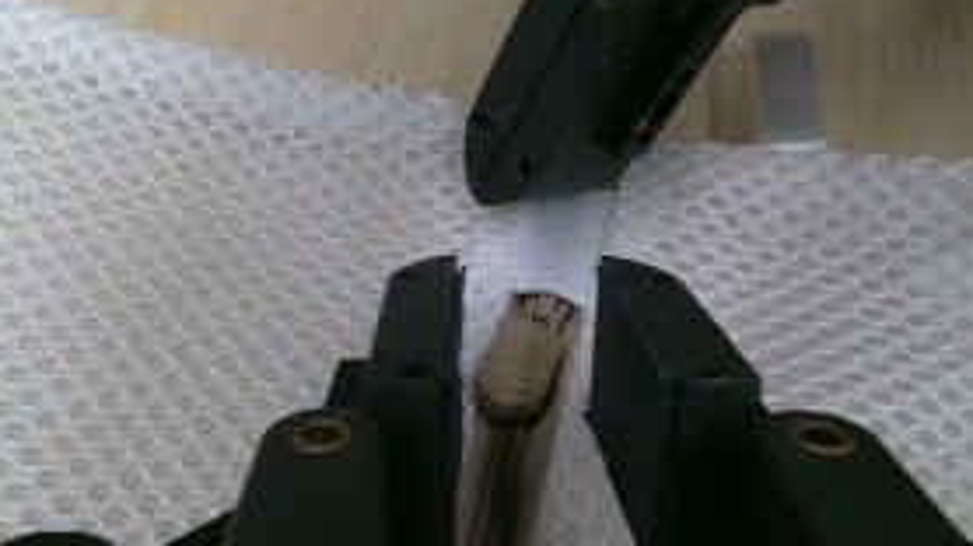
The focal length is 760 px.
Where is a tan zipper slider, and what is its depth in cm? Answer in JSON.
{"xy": [519, 369], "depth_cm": 11.5}
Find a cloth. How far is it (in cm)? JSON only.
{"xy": [82, 218], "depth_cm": 12.6}
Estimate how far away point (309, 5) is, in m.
0.150
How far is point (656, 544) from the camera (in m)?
0.073
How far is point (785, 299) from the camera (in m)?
0.125
